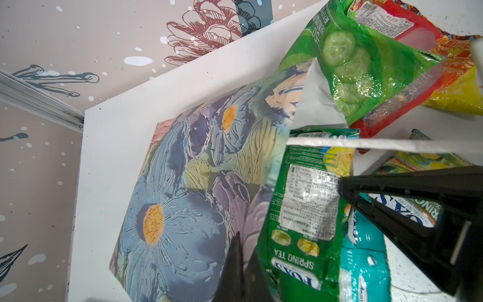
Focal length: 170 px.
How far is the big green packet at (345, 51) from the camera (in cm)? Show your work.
Physical size ≈ 13.8 cm
Edges: (308, 22), (397, 92)
Size in the image = √((397 − 308)² + (92 − 22)²) = 113 px
Distance from the camera = focal length × physical size / size in the image = 170 × 13.8 / 113 = 20.8 cm
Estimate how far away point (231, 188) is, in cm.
11.0
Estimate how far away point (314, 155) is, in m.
0.166
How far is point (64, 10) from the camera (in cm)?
32.8
